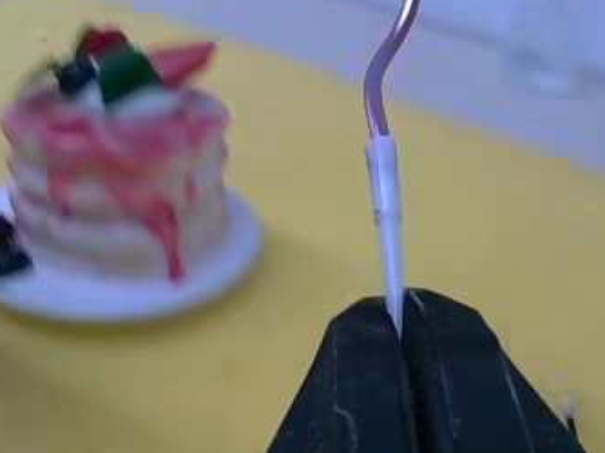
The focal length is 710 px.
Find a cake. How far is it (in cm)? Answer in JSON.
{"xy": [116, 158], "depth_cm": 24.3}
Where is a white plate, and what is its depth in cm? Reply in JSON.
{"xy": [49, 290], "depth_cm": 24.7}
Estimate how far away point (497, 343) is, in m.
0.078
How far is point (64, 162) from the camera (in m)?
0.244
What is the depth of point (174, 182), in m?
0.257
